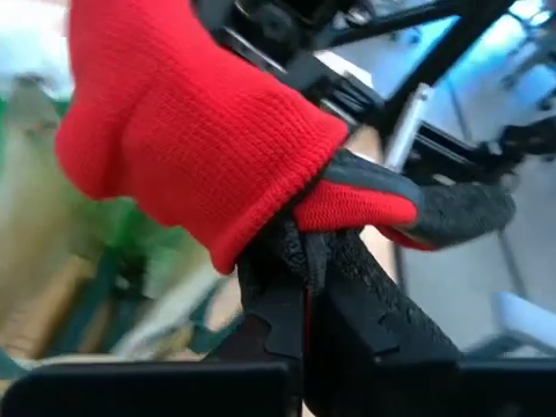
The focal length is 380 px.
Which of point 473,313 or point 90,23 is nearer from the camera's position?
point 90,23

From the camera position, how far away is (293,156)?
0.090 meters

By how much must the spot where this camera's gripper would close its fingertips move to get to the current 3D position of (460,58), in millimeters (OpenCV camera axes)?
(250, -232, 425)

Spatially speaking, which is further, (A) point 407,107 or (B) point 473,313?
(B) point 473,313

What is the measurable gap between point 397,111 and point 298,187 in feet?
1.921

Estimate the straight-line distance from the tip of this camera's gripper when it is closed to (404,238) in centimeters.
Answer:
3.4

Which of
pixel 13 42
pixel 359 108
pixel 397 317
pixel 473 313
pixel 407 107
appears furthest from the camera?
pixel 473 313

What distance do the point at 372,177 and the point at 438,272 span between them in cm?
178.3

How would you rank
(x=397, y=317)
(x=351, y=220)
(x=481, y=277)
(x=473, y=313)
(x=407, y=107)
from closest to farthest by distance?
1. (x=397, y=317)
2. (x=351, y=220)
3. (x=407, y=107)
4. (x=473, y=313)
5. (x=481, y=277)

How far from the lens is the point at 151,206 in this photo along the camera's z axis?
0.346 ft

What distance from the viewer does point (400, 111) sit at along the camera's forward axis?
618mm

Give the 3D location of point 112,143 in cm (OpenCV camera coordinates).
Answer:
(-4.5, -1.8, 10.1)

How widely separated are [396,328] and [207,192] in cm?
5.4

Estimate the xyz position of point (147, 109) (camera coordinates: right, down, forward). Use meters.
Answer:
(-0.033, -0.025, 0.093)

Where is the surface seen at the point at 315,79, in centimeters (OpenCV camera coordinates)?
(2.5, -8.5, 24.7)

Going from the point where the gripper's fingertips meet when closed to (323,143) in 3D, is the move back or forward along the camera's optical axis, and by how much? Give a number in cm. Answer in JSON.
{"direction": "back", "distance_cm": 1.9}

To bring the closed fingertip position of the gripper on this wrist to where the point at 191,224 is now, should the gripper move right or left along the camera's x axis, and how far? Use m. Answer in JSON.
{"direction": "left", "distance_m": 0.030}

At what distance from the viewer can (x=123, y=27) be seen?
0.092 meters

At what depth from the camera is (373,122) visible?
65.0 centimetres

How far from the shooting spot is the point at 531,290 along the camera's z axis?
1901 millimetres

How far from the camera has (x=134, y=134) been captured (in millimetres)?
96

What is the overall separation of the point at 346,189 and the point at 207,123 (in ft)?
0.124

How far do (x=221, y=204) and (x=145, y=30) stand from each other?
47mm

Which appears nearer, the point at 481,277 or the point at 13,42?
the point at 13,42

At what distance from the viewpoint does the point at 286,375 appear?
0.035 m

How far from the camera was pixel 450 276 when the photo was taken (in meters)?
1.738

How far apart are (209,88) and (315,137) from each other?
28mm
